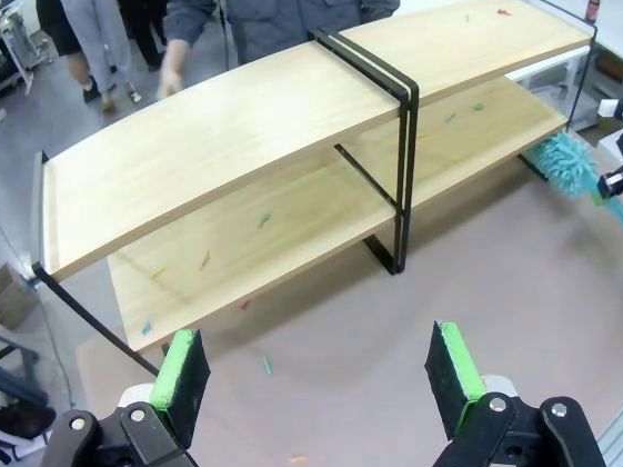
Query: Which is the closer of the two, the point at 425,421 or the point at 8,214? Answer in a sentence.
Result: The point at 425,421 is nearer the lens.
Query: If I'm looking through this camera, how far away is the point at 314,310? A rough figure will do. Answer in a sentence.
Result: I'd estimate 65 cm.
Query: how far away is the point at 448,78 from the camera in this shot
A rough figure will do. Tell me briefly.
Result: About 42 cm.
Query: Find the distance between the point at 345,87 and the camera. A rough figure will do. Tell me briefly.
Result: 44 cm or so.
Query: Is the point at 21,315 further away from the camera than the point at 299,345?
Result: Yes
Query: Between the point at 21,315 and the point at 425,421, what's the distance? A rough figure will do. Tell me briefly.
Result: ~199 cm
